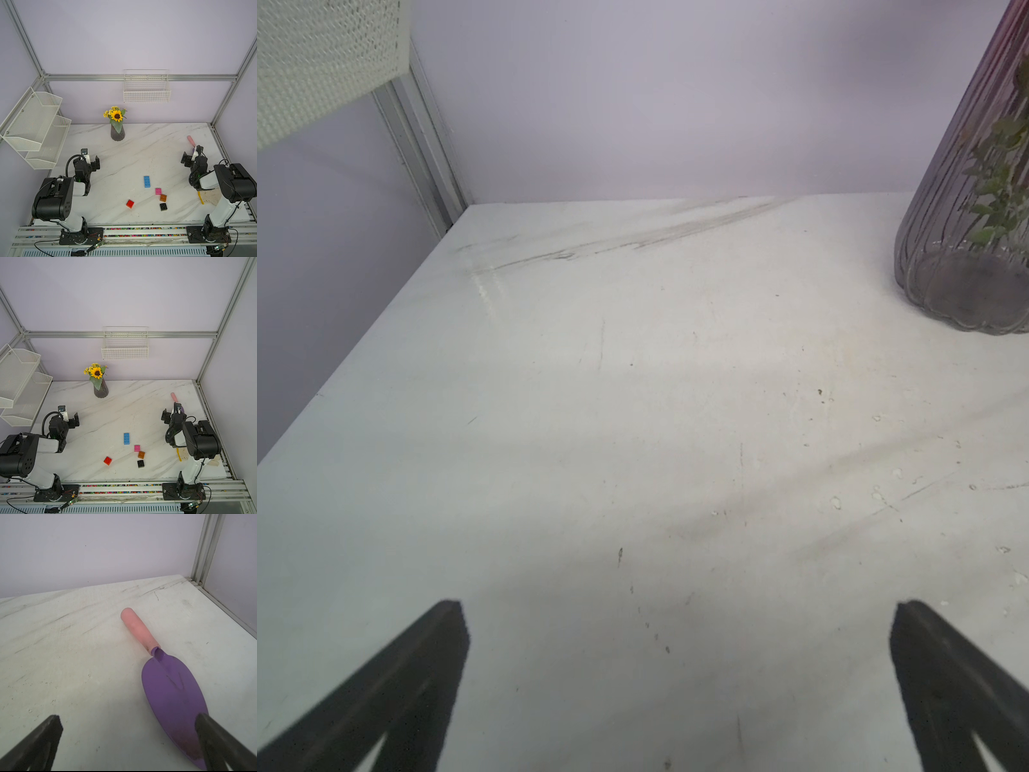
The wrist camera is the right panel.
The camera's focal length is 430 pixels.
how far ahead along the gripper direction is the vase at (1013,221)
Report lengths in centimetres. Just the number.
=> 16.5
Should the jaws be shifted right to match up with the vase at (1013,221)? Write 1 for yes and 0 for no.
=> 1
